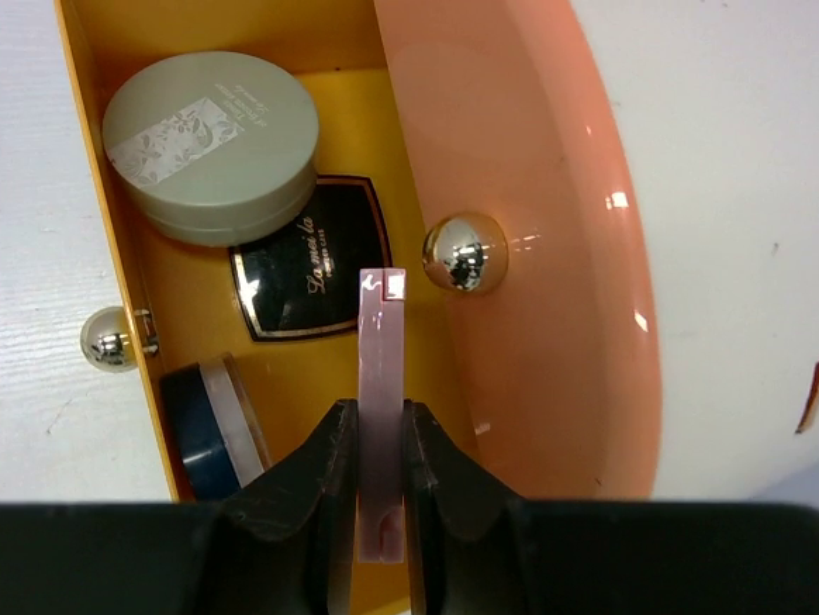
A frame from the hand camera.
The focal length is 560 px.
> After a horizontal flip of the picture, would the blue compact @ 208,424 sit further to the right or left than the chrome knob? Format: JSON
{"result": "right"}
> If a tracker's offset is estimated x minus true x (rightward positive), and it put the estimate on the chrome knob when the truth was the black compact @ 311,256, is the offset negative or positive? Format: JSON
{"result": "positive"}
> Suppose the image is a map with north at the top. Is the green compact @ 211,141 north of the blue compact @ 208,424? Format: JSON
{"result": "yes"}
> Does the left side of the frame lie nearer to the blue compact @ 208,424 than the right side does? Format: JSON
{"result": "yes"}
> If the image is covered over from the bottom upward, is the black compact @ 311,256 hidden before the blue compact @ 208,424? Format: JSON
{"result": "no"}
> If the chrome knob is ranked as less distant from the camera than the black compact @ 311,256, is that ranking correct or wrong? Format: JSON
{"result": "correct"}
